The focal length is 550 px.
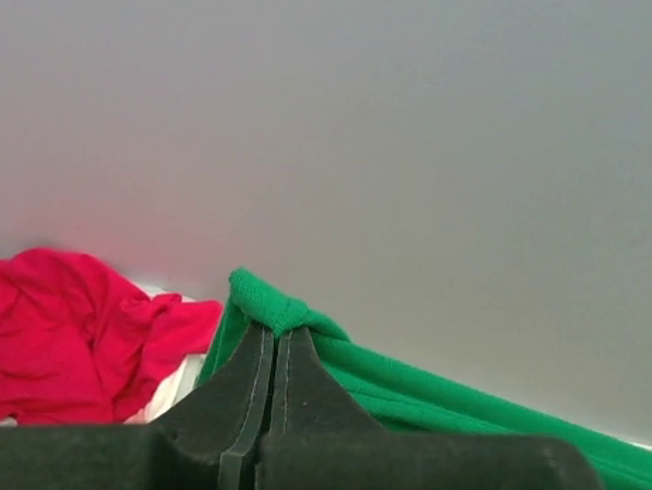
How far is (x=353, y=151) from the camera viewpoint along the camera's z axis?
1.590 ft

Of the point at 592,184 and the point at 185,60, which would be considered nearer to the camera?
the point at 185,60

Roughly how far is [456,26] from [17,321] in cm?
53.3

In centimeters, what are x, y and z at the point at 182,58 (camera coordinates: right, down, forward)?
(-11.4, -14.7, 43.7)

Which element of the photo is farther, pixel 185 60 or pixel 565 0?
pixel 185 60

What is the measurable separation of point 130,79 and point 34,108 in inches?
3.92

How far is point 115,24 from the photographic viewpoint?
421 millimetres

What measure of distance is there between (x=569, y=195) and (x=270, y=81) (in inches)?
11.05

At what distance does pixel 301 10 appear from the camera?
40.5cm

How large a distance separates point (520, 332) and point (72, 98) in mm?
520

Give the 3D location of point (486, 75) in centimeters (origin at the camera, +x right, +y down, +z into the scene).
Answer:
(12.2, -12.9, 42.9)

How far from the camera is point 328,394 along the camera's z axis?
3.59 inches

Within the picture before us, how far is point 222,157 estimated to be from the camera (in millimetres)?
500

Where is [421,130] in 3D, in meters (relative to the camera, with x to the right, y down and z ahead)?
(0.079, -0.095, 0.465)

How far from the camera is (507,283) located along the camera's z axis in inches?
22.85

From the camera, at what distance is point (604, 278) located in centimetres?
56.4

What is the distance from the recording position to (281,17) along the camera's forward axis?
0.410 metres

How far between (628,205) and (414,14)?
0.863 ft

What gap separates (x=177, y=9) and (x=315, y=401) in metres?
0.394

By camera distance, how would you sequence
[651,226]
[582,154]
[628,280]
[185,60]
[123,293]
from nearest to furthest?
[185,60] → [582,154] → [651,226] → [628,280] → [123,293]

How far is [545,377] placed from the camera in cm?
69.0

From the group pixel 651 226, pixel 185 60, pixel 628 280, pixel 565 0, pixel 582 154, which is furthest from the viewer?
pixel 628 280
